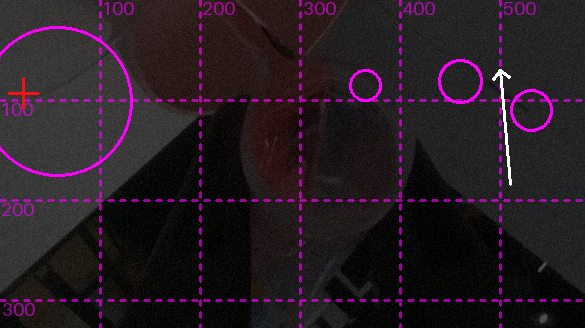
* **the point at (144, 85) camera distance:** 0.179 m.
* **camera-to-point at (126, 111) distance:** 0.301 m.
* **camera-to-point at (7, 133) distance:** 0.237 m.
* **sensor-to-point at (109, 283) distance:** 1.426 m.
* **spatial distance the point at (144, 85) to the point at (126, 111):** 0.132 m.
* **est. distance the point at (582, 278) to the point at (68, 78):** 0.506 m.
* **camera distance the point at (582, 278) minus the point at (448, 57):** 0.092 m.
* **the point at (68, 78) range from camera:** 0.242 m.
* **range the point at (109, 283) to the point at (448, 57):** 1.337 m.
